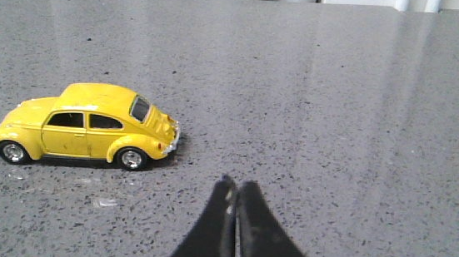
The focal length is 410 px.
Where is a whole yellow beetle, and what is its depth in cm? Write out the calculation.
Pixel: (87, 127)
Edge pixels: (84, 158), (88, 83)
Size in pixels = sqrt((88 - 84)^2 + (158 - 83)^2) = 75 px
Physical size ≈ 4.6 cm
Distance = focal length * physical size / size in pixels = 410 * 4.6 / 75 = 25.1 cm
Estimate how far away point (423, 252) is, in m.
0.20
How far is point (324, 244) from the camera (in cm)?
20.3
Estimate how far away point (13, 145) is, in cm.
23.8
